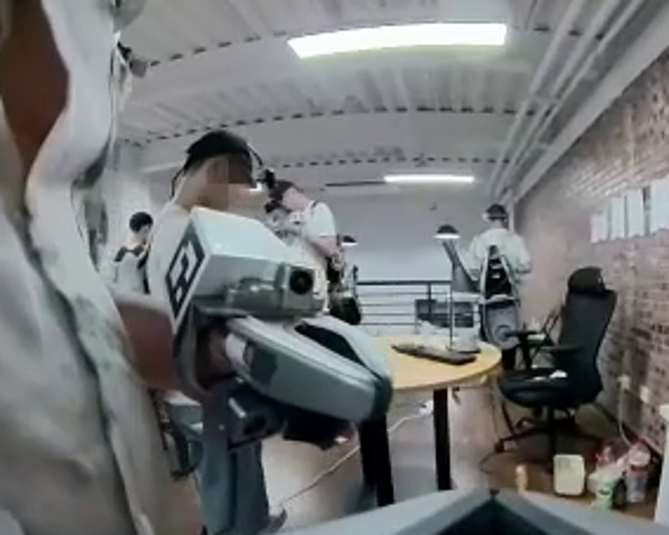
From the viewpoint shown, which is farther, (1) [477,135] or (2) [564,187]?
(1) [477,135]

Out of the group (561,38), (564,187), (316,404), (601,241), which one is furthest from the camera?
(564,187)

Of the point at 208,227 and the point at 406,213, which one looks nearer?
the point at 208,227

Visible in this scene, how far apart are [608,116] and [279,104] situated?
11.068 feet

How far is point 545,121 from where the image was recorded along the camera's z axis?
9.299ft

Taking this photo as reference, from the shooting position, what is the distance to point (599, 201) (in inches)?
84.04

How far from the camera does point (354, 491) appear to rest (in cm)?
166.3

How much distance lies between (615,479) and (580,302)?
1055 millimetres

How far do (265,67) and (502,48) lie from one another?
1.812 m

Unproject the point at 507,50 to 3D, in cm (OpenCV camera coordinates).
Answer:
(110.9, -165.3, 225.9)

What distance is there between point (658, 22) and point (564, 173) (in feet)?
6.312

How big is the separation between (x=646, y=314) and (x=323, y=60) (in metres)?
2.876

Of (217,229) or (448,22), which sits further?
(448,22)

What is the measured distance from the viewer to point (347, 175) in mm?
4929

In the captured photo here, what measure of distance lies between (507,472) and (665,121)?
6.908 feet

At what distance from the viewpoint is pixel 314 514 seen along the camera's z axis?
1524mm

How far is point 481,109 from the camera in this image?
3.721 metres

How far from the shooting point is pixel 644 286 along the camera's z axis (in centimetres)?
146.6

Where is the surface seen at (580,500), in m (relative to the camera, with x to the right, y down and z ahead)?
(1.045, 1.097, 1.148)

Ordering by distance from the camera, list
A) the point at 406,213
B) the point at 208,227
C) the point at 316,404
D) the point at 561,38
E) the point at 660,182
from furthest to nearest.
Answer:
the point at 406,213 → the point at 561,38 → the point at 660,182 → the point at 208,227 → the point at 316,404

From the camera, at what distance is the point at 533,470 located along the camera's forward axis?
148.4cm

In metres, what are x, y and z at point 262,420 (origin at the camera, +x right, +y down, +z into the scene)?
(-0.051, 0.096, 0.232)

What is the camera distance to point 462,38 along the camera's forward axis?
1.678m
